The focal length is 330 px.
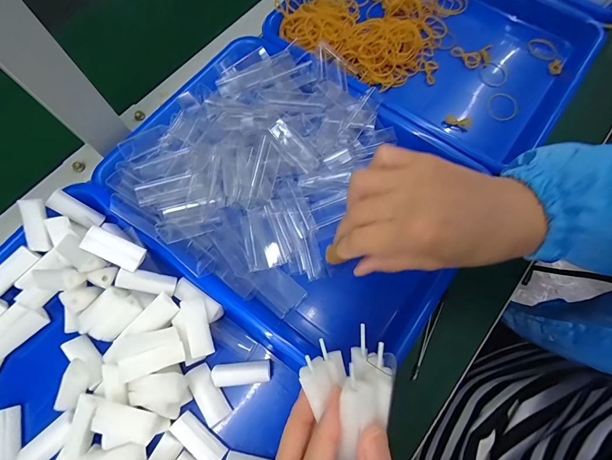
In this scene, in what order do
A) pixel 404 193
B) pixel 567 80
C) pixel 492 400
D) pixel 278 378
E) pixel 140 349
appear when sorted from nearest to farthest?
pixel 404 193 < pixel 140 349 < pixel 278 378 < pixel 492 400 < pixel 567 80

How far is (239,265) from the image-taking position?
296mm

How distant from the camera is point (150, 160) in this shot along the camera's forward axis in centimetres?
30.6

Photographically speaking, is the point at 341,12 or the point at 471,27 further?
the point at 471,27

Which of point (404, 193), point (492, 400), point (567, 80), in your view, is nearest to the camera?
point (404, 193)

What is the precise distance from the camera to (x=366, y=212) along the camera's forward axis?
0.23 m

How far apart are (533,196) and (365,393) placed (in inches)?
6.57

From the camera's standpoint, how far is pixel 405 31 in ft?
1.20

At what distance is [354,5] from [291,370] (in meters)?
0.43

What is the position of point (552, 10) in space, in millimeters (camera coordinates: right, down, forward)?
(291, -260, 387)

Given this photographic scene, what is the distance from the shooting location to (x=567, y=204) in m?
0.20

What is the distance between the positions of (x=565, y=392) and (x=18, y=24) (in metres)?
0.51

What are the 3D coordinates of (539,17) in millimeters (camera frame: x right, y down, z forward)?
(280, -254, 392)

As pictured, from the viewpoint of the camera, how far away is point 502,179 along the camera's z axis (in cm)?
23.5

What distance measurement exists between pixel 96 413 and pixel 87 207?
17.5 centimetres

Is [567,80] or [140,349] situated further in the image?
[567,80]

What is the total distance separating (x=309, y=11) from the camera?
0.39 m

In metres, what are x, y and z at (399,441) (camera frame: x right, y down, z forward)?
(0.074, 0.167, 0.260)

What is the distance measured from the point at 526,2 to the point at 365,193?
14.65 inches

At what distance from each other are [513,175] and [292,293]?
0.20 metres

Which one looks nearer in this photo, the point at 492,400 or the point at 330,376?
the point at 330,376

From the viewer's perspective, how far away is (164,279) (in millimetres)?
281

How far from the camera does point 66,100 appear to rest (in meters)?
0.27
